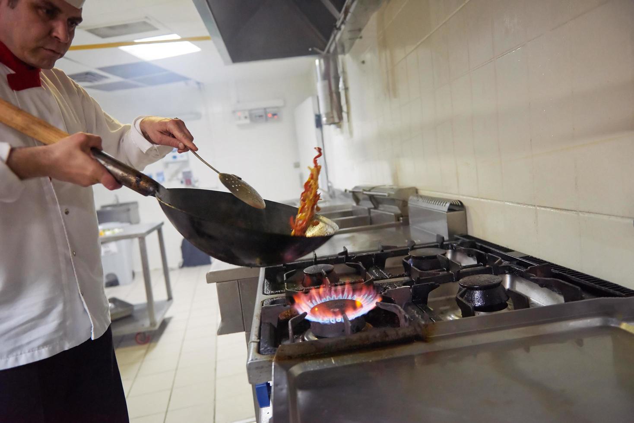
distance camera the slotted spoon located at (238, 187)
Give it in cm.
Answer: Estimated at 138.6cm.
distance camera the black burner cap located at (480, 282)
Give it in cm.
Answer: Estimated at 121.5cm.
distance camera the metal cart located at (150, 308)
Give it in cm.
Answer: Estimated at 387.9cm.
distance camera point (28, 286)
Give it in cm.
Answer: Estimated at 135.4cm.
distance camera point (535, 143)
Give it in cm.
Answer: Estimated at 141.6cm.
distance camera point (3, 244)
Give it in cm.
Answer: Estimated at 131.7cm.
